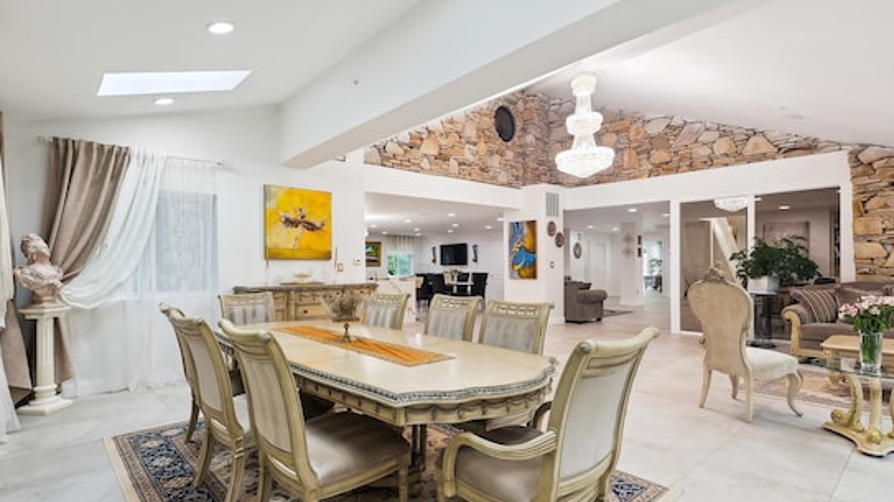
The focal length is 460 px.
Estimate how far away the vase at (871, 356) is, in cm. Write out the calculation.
Endpoints: (871, 332), (871, 375)
True size ≈ 28.9 cm
Size in the image = 375 - 332 = 43 px
Distance = focal length · true size / size in the image = 460 · 28.9 / 43 = 309.2 cm
